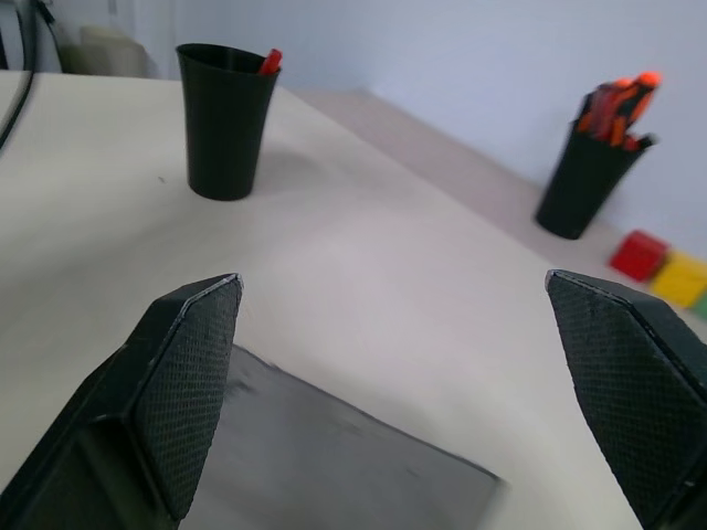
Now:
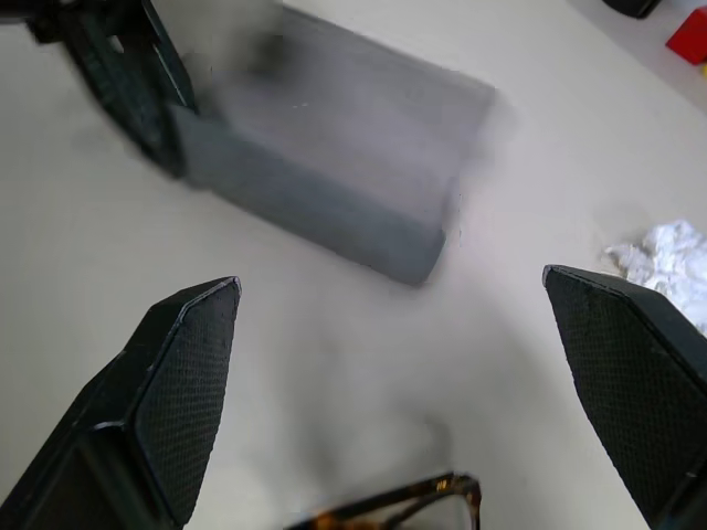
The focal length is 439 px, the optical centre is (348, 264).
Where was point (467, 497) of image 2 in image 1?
out of view
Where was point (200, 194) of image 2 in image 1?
out of view
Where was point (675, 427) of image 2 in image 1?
on the gripper
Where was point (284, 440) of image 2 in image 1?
out of view
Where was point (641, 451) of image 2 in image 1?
on the gripper
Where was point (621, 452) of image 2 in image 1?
on the gripper
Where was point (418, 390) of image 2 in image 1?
out of view
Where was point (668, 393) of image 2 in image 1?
on the gripper
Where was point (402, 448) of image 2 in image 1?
out of view
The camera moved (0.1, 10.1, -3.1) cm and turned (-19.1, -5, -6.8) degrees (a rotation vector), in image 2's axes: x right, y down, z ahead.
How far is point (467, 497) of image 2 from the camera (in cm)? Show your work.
Same point in image 1: out of view, so can't triangulate
Depth by eye ≈ 15.2 cm
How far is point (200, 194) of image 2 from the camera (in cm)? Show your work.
Same point in image 1: out of view, so can't triangulate
Depth by eye ≈ 20.0 cm
